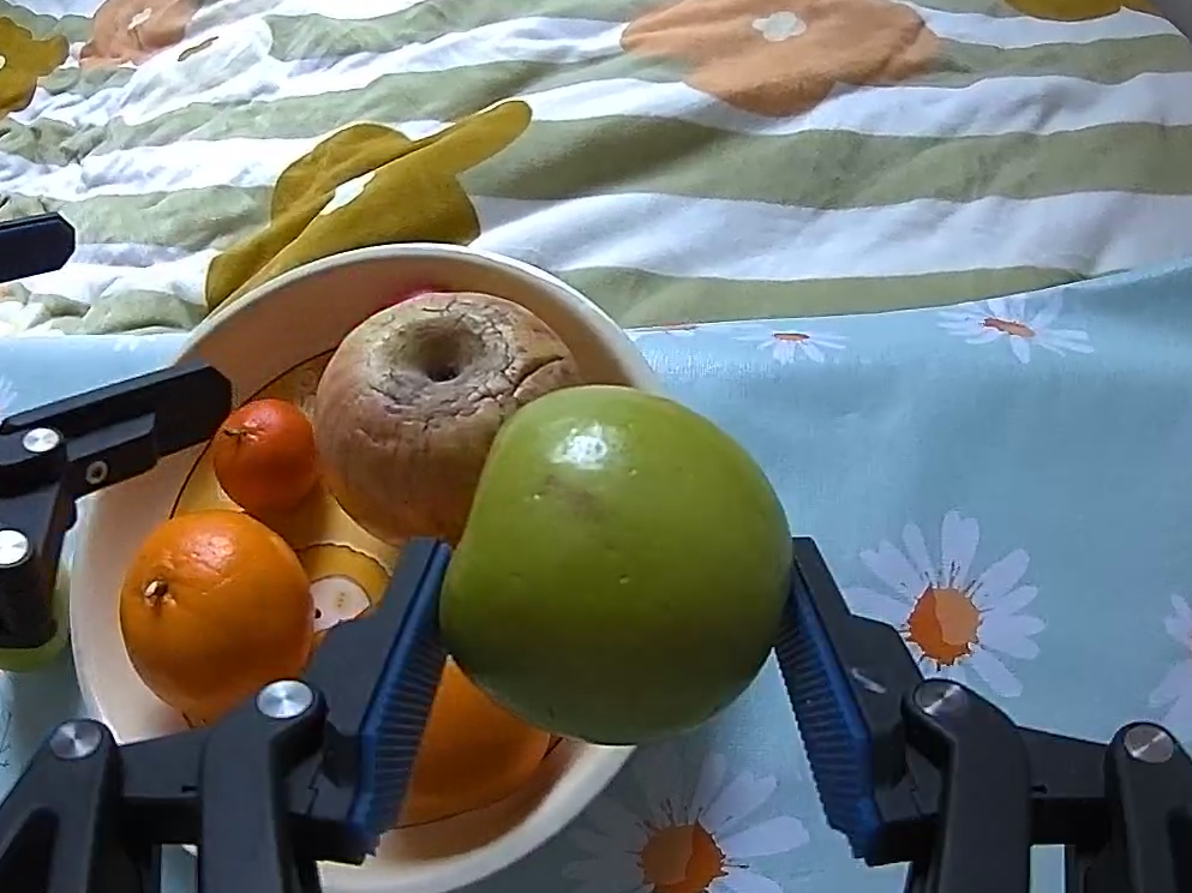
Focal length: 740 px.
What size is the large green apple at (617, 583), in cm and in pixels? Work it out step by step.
Physical span ≈ 4.8 cm
Edge pixels: (564, 735), (681, 405)
Span in the image = √((681 − 564)² + (735 − 405)²) = 350 px
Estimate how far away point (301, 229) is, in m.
0.57
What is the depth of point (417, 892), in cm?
13.5
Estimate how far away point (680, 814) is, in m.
0.17
